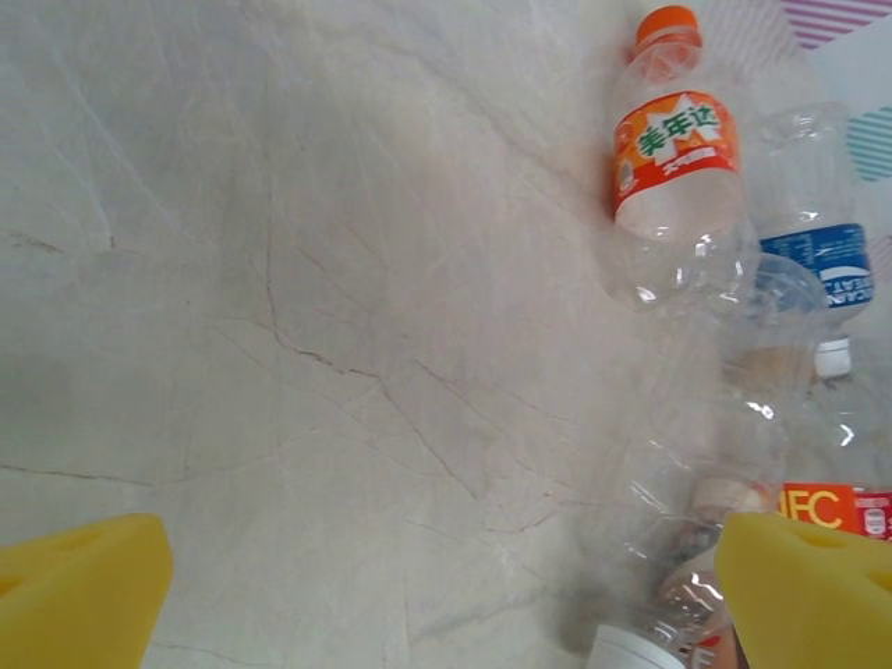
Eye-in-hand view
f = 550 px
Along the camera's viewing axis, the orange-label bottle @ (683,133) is 228mm out.
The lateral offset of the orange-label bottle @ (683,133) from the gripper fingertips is 103mm right.
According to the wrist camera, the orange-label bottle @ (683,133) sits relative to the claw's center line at 49mm up.
